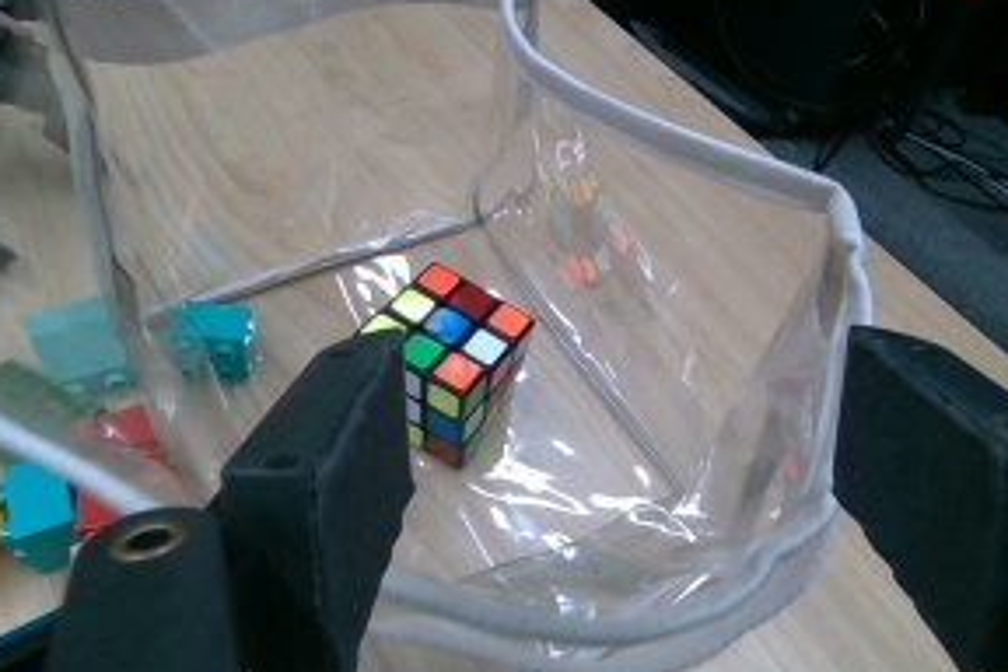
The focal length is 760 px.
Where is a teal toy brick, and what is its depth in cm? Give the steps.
Location: (33, 491)
Opposite edges: (5, 518), (71, 518)
Apparent size = 71 - 5 = 66 px
True size ≈ 2.2 cm
Depth = focal length · true size / apparent size = 760 · 2.2 / 66 = 25.3 cm
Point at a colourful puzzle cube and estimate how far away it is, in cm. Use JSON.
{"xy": [470, 330], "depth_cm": 32.4}
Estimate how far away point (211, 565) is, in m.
0.06
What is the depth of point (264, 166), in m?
0.45
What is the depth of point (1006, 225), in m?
1.75
